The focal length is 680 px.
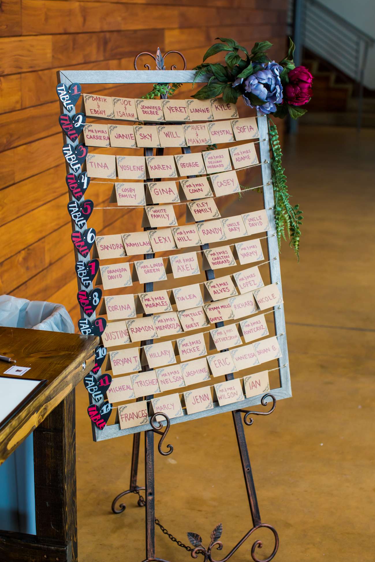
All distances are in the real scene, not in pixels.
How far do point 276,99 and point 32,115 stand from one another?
1.19 metres

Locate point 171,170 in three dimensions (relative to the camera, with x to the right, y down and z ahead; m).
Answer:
(-0.04, -0.28, 1.71)

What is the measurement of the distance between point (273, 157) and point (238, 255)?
28cm

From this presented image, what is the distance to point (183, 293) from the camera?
1749 mm

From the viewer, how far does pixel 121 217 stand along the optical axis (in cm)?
371

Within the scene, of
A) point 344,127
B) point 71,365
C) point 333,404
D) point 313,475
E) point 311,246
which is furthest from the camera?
point 344,127

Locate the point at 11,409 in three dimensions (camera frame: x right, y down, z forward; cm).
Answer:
(-33, 24, 125)

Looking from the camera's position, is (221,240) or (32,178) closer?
(221,240)

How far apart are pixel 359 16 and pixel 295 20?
2.69 meters

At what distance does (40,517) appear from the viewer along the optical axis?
5.39 feet

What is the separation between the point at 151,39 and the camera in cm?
377

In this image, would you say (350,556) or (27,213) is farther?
(27,213)

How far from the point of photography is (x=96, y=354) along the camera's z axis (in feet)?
5.62

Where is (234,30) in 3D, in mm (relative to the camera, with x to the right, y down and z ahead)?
(398, -2117, 5729)

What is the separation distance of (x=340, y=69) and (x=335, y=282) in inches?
351

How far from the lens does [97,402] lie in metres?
1.70

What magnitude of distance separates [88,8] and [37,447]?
2.10 meters

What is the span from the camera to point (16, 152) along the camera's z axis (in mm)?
2475

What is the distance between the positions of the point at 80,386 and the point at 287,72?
5.86 feet

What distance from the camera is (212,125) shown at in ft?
5.76

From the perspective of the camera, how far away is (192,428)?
8.68 feet

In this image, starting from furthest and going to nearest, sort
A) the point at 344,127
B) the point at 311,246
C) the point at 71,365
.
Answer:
1. the point at 344,127
2. the point at 311,246
3. the point at 71,365

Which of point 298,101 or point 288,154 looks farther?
point 288,154
